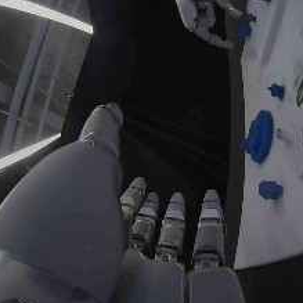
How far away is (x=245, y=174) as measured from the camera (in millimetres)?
311

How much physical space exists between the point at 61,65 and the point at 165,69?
169.8cm

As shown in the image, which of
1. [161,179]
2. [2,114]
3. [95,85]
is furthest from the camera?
[2,114]

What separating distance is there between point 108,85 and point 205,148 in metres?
0.78

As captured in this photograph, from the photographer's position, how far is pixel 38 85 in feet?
6.66

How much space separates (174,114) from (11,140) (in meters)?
1.95

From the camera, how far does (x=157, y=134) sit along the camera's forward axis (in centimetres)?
119.0

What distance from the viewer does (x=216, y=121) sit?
1142 mm

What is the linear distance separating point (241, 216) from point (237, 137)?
16.6 centimetres

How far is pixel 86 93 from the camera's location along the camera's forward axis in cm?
141.0

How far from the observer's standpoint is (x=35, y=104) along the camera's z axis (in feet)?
6.75

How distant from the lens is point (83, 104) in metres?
1.39

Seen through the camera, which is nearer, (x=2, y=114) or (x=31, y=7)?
(x=31, y=7)

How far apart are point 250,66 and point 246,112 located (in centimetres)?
7.2

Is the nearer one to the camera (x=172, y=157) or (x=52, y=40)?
(x=172, y=157)

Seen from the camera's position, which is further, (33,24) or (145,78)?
(33,24)

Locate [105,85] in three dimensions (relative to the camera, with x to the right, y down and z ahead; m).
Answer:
(-0.336, -0.407, 1.383)

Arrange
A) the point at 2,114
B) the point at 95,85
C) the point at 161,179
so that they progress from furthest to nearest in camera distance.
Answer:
1. the point at 2,114
2. the point at 95,85
3. the point at 161,179

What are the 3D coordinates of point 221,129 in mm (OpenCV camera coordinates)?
(423, -97, 1125)

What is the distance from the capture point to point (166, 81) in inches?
49.90

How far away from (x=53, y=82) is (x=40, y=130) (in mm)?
556

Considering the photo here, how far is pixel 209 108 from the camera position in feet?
3.83

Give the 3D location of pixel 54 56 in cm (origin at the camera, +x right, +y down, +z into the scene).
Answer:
(-125.4, -104.5, 218.0)
